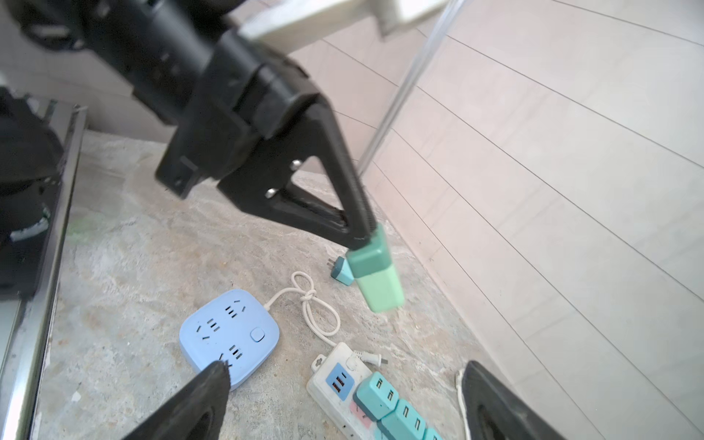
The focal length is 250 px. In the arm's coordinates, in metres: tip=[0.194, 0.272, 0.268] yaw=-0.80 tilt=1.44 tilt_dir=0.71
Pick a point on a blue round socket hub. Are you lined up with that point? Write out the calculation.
Blue round socket hub: at (228, 334)
Where the gripper would land if lowered vertically: below the picture
Error right in the picture ≈ -0.045 m
Error up in the picture ≈ 0.133 m
Picture right, in the arm's axes = (cos(yaw), sin(yaw)) = (cos(-0.80), sin(-0.80)) = (0.697, -0.717)
Picture up, in the arm's axes = (-sin(yaw), cos(yaw)) = (0.717, 0.697)
Move = error right × picture right + error up × picture up = -0.045 × (0.697, -0.717) + 0.133 × (0.717, 0.697) = (0.064, 0.125) m
Goal = tip + move = (0.194, 0.272) + (0.064, 0.125) = (0.258, 0.397) m
Distance to move = √(0.064² + 0.125²) = 0.140 m
Lined up (within 0.02 m)? 0.140 ≥ 0.02, so no
